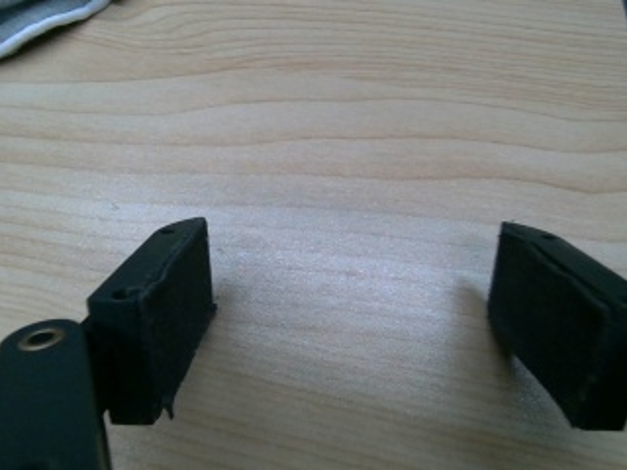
The depth of point 136,357 is 2.5 inches.
Of point 24,273 and point 93,22, the more distant from the viewpoint is point 93,22.
Between point 449,120 and point 347,328, the more distant from the lens is point 449,120.
Between point 136,320 and point 185,214, the greater distance from the camera belongs to point 185,214.
The real-world distance between point 185,214 and point 136,357 is approximately 2.3 inches.
Point 347,328 and point 24,273 sit about 3.3 inches from each other.
Point 93,22 lies at a distance from point 449,120 of about 5.2 inches.
